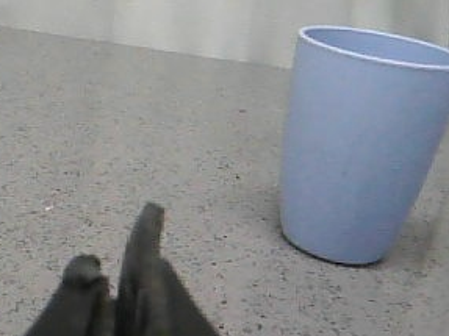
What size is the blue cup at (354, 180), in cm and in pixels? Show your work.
Physical size ≈ 12.1 cm
Endpoints: (336, 262), (387, 33)
Size in the image = √((387 - 336)² + (262 - 33)²) = 235 px
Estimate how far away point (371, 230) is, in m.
0.368
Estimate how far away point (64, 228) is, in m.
0.374
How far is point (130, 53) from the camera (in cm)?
75.6
